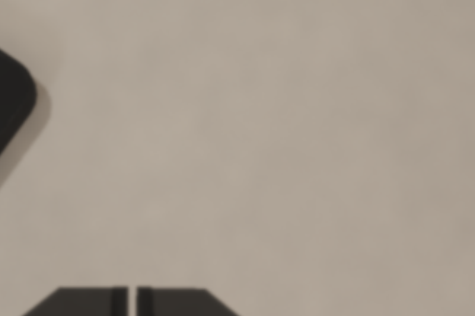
(1) Sideways, where's the spot at (312, 63) compared to the fingertips? No need to be exact.
Solution: 6 cm to the right, more or less.
(2) The spot at (268, 114) right of the gripper? Reply YES or NO.
Solution: YES
(3) What is the forward (approach-axis) distance from the jaw tips to the spot at (268, 114)? No need to be exact.
Solution: About 14 cm, forward only.
(4) the depth at the spot at (312, 63)? No need to be exact.
Solution: Close to 23 cm.
